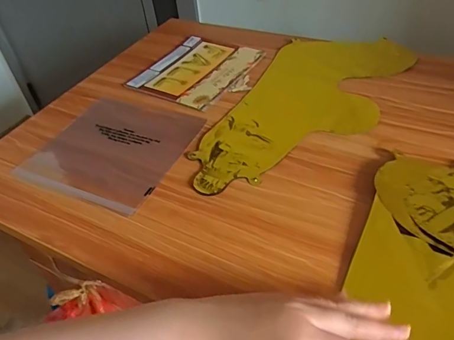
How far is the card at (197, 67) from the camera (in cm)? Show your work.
Opposite edges: (126, 85), (264, 52)
Physical span ≈ 24.0 cm
Span in the image = √((264 - 126)² + (85 - 52)²) = 142 px
Focal length ≈ 390 px
Depth = focal length · physical span / span in the image = 390 · 24.0 / 142 = 65.9 cm
